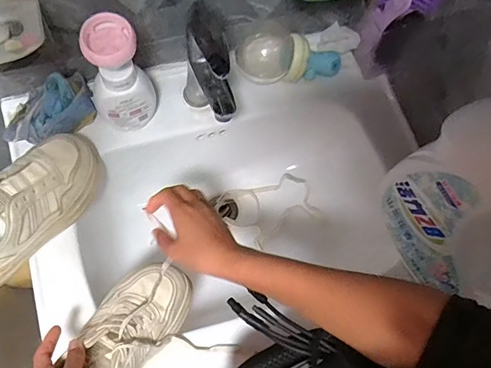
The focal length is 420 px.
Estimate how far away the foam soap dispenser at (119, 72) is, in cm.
57.0
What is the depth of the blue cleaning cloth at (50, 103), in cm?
60.5
